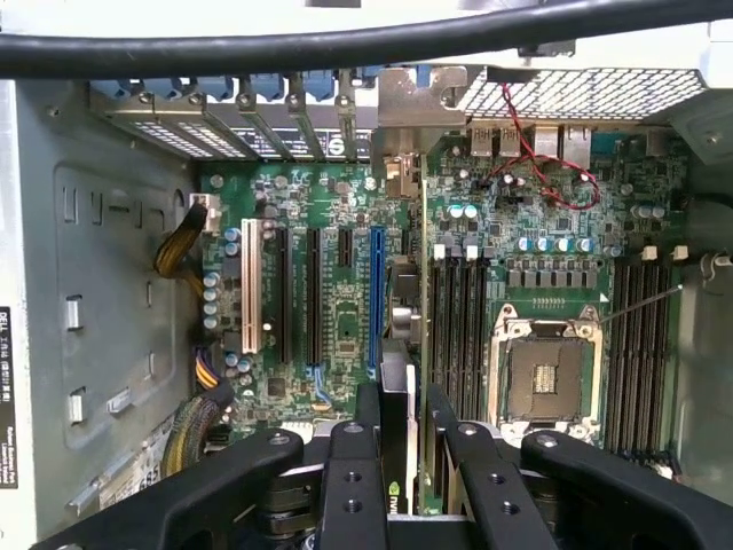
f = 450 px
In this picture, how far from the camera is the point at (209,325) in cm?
29.3 centimetres

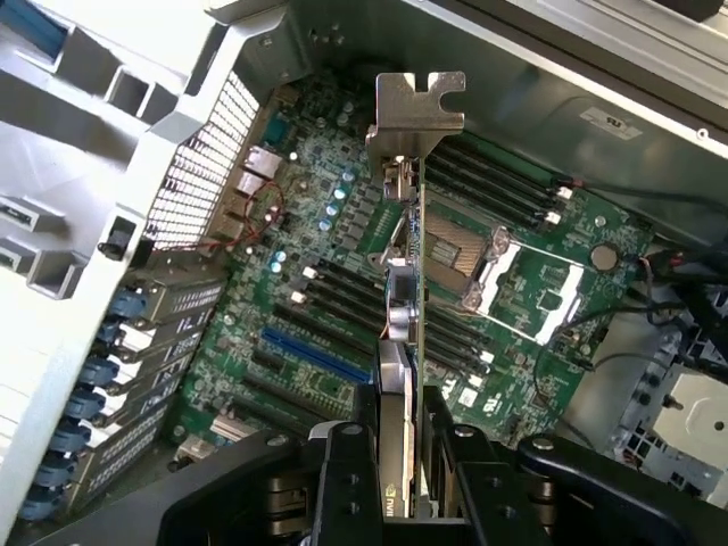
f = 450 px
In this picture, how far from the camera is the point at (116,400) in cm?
25.7 centimetres

